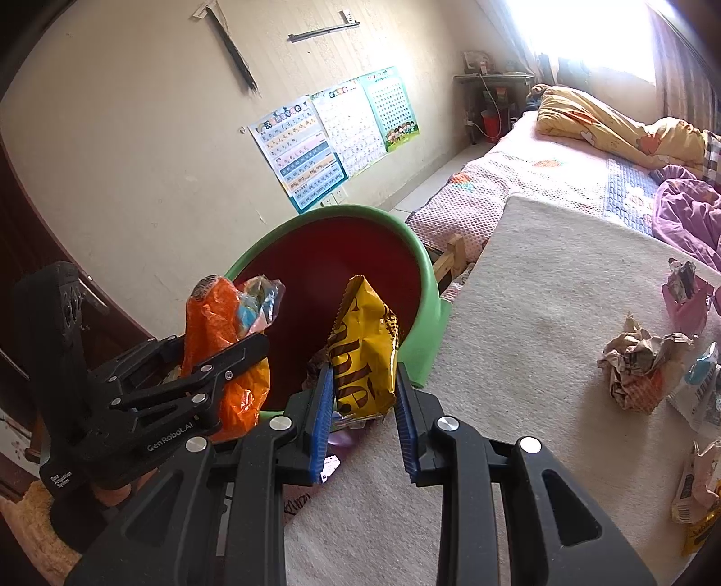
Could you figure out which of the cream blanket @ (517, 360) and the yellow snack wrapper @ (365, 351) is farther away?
The cream blanket.

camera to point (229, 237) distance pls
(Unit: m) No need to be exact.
About 1.21 m.

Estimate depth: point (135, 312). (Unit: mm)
About 995 mm.

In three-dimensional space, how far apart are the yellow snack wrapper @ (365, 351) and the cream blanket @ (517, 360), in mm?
About 140 mm.

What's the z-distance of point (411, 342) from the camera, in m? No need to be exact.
About 0.18 m.

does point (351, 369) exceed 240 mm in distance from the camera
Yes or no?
No.

